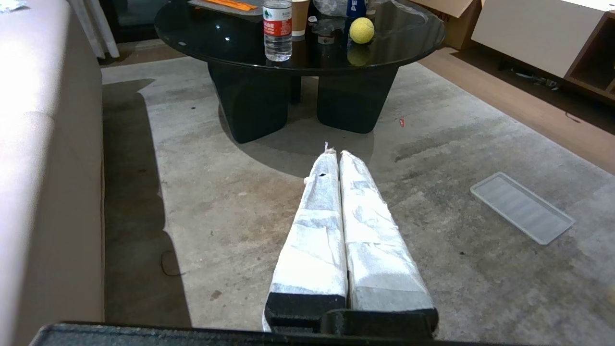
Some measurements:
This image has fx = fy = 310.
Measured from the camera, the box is 2.0 m away.
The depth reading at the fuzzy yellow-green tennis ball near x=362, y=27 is 0.8 m.
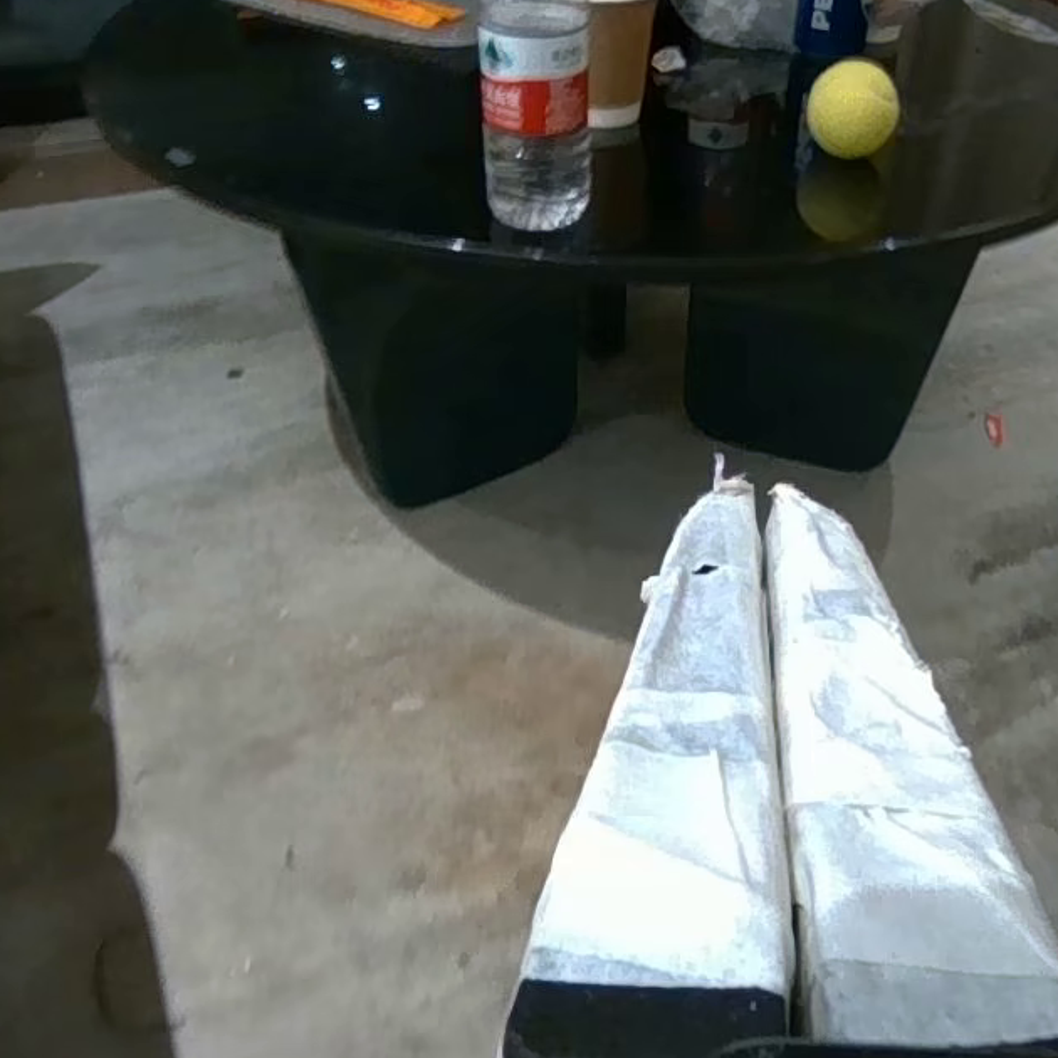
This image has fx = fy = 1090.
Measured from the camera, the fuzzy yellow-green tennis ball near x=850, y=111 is 0.8 m away.
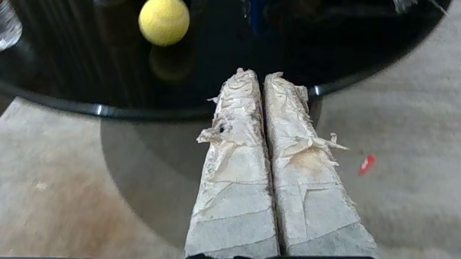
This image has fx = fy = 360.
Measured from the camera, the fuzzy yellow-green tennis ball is 0.5 m away.
